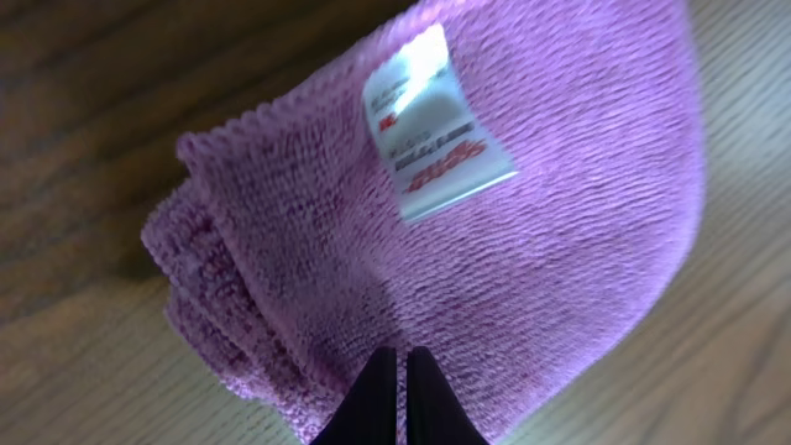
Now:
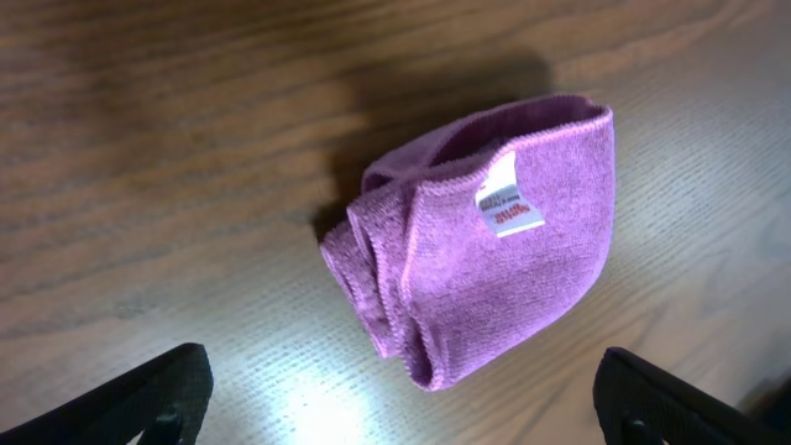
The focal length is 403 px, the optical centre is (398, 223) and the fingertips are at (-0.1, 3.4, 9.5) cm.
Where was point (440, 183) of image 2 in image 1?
[224, 131]
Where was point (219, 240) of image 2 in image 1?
[8, 331]
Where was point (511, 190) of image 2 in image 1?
[450, 117]
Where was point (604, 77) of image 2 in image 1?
out of view
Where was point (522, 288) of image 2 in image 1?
[538, 299]
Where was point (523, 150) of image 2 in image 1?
[460, 17]
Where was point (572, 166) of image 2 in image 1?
[593, 38]
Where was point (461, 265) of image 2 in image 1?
[407, 275]
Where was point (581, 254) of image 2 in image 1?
[648, 215]
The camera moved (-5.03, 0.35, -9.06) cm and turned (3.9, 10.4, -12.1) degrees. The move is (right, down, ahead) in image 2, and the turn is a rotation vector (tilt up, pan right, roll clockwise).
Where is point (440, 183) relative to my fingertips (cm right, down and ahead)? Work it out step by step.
In image 1: (224, 131)
Lens distortion: small
With the camera's turn undone = (224, 131) rotated by (-3.9, -10.4, 12.1) degrees = (157, 107)
Disparity in x = 157 - 440 = -283 px
Pixels from centre = 157 - 398 = -241 px
Depth = (focal length · move right - pixels from centre · move ahead) / disparity = (403 · (-5.03) - (-241) · (-9.06)) / (-283) = (-2027.09 - 2183.46) / (-283) = -4210.55 / (-283) = 14.9 cm
Right of the camera = (x - centre x) · depth / focal length = (440 - 398) · 14.9 / 403 = 1.6 cm
Down from the camera = (y - centre y) · depth / focal length = (183 - 223) · 14.9 / 403 = -1.5 cm
Offset = (right, down, depth) - fingertips = (1.6, -1.5, 14.9) - (-0.1, 3.4, 9.5) = (1.7, -4.9, 5.4) cm
If I closed now, would that point be between the fingertips? no
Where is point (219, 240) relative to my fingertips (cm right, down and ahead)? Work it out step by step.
In image 1: (8, 331)
Lens distortion: small
With the camera's turn undone = (8, 331) rotated by (-3.9, -10.4, 12.1) degrees = (-198, 275)
Disparity in x = -198 - 219 = -417 px
Pixels from centre = -198 - 398 = -596 px
Depth = (focal length · move right - pixels from centre · move ahead) / disparity = (403 · (-5.03) - (-596) · (-9.06)) / (-417) = (-2027.09 - 5399.76) / (-417) = -7426.85 / (-417) = 17.8 cm
Right of the camera = (x - centre x) · depth / focal length = (219 - 398) · 17.8 / 403 = -7.9 cm
Down from the camera = (y - centre y) · depth / focal length = (240 - 223) · 17.8 / 403 = 0.8 cm
Offset = (right, down, depth) - fingertips = (-7.9, 0.8, 17.8) - (-0.1, 3.4, 9.5) = (-7.8, -2.6, 8.3) cm
If I closed now, would that point be between the fingertips? no
